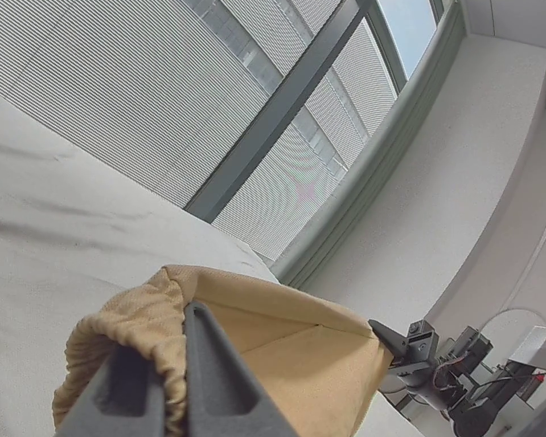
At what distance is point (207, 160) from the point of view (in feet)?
4.807

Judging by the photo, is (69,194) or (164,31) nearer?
(69,194)

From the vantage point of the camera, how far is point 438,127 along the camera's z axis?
7.416 ft

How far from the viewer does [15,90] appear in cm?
69.3

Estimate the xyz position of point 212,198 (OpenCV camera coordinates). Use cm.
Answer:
(-30.4, -9.7, 149.2)

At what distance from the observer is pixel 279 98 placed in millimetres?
1508

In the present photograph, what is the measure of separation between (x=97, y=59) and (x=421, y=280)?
2231 mm

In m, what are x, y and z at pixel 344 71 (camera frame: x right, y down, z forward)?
(0.467, -0.831, 1.661)

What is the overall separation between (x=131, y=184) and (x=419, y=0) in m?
2.544

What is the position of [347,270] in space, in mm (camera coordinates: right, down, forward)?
(542, 380, 2247)

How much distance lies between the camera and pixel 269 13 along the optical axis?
124.6 cm

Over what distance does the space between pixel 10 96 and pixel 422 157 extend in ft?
8.519

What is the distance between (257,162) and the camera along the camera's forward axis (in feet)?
4.934

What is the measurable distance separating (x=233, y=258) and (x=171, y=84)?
0.791 metres

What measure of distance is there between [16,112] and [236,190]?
107.7 centimetres

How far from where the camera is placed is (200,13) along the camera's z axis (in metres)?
1.024

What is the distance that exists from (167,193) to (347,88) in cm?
124.0

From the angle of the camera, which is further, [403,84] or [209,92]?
[403,84]

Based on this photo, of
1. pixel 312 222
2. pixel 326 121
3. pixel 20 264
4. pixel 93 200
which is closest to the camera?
pixel 20 264

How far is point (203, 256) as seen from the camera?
0.978 m

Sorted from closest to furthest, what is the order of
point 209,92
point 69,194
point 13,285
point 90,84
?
point 13,285 → point 69,194 → point 90,84 → point 209,92

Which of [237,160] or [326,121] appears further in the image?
[326,121]

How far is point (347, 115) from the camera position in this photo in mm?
1844
